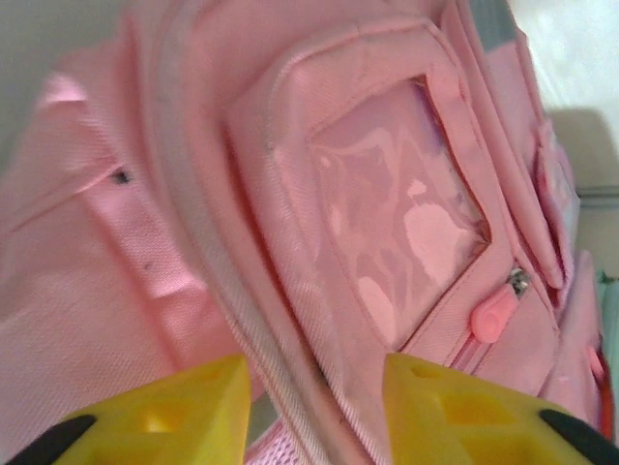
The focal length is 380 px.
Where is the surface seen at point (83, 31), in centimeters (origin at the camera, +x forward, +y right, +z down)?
(14.5, -8.7, -7.7)

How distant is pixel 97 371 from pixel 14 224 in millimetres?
63

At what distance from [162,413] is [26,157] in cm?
11.4

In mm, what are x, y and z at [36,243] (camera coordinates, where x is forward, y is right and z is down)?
(137, -100, 4)

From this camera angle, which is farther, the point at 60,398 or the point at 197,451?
the point at 60,398

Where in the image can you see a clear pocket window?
(387, 243)

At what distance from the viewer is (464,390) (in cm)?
7.1

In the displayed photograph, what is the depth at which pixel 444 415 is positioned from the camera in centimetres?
6.7

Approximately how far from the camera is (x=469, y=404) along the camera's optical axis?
71mm

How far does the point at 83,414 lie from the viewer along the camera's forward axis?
0.214ft

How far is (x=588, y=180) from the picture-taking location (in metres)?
0.660

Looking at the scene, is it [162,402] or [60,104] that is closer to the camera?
[162,402]

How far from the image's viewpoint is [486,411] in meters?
0.070

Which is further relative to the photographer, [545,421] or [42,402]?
[42,402]

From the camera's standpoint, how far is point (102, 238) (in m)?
0.151

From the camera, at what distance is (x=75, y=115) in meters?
0.140

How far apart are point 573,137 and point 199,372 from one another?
0.646 metres
